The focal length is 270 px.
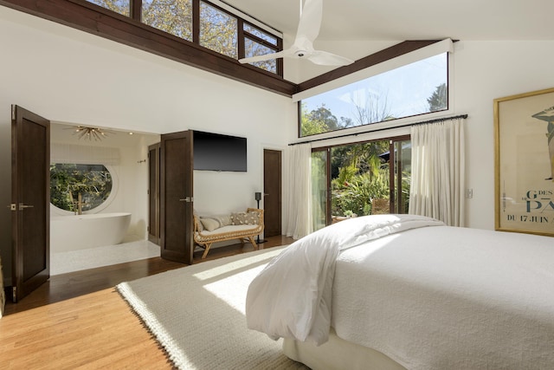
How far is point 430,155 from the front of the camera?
3775 mm

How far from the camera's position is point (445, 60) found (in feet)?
12.5

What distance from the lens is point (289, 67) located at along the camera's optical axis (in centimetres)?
582

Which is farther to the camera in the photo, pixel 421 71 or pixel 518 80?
pixel 421 71

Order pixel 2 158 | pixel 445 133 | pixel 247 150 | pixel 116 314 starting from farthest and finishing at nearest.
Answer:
1. pixel 247 150
2. pixel 445 133
3. pixel 2 158
4. pixel 116 314

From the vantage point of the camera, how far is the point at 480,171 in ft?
11.4

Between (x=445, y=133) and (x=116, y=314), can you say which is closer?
(x=116, y=314)

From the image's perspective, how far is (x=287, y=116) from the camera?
236 inches

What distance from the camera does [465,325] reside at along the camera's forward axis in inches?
38.9

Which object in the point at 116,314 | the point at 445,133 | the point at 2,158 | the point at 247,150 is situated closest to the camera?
the point at 116,314

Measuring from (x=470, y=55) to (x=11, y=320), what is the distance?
18.9 feet

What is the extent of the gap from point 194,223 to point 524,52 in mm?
4812

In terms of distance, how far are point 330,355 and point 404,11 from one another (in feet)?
11.8

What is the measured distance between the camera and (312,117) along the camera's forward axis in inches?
225

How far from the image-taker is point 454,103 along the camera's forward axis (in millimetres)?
3684

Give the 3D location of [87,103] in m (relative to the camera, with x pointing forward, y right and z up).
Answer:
(3.50, -2.49, 1.07)

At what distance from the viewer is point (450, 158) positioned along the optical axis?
11.9 ft

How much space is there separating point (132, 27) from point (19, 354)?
3.70 meters

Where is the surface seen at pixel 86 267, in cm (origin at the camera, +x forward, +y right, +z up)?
(367, -262, -113)

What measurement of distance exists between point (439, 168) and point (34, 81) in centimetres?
526

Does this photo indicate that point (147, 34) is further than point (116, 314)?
Yes

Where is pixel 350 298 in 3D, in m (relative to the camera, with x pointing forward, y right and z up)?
(1.34, 0.37, -0.57)

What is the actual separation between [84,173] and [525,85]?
25.7 feet
